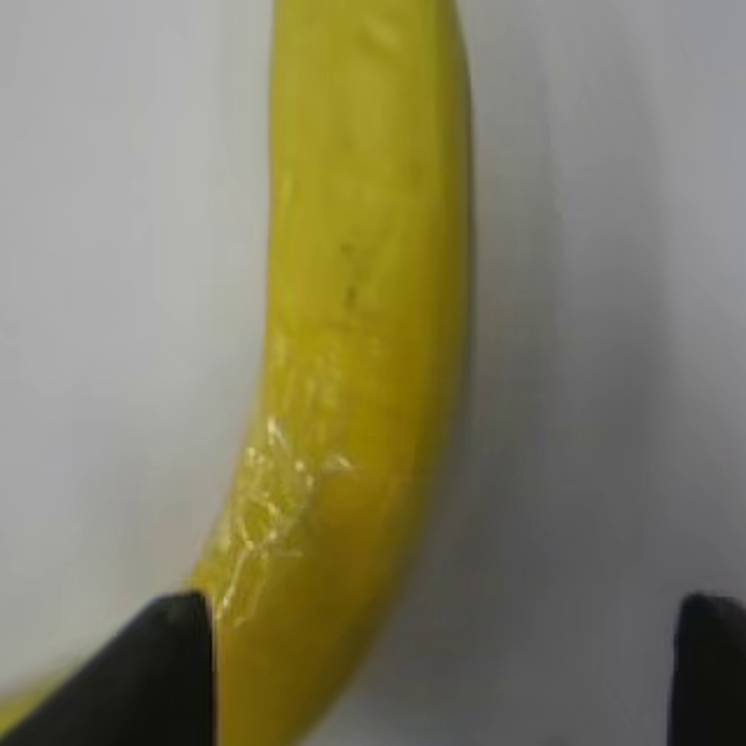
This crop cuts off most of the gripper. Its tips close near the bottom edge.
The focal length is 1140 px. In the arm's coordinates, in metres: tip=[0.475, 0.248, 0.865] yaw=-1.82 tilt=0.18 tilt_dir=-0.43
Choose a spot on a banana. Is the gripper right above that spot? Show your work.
Banana: at (318, 528)
Spot straight below the gripper: (418, 491)
Offset right in the picture ~ -0.017 m
Offset up in the picture ~ -0.006 m
Picture right, in the arm's axes = (cos(yaw), sin(yaw)) = (cos(-1.82), sin(-1.82)) = (-0.247, -0.969)
Picture up, in the arm's axes = (-sin(yaw), cos(yaw)) = (0.969, -0.247)
Move = offset right * picture right + offset up * picture up = -0.017 * (-0.247, -0.969) + (-0.006) * (0.969, -0.247) = (-0.002, 0.018) m
Goal = tip + move = (0.475, 0.248) + (-0.002, 0.018) = (0.473, 0.266) m
Length of the move = sqrt((-0.002)**2 + 0.018**2) = 0.018 m
Lined up (within 0.02 m)? 0.018 < 0.02, so yes
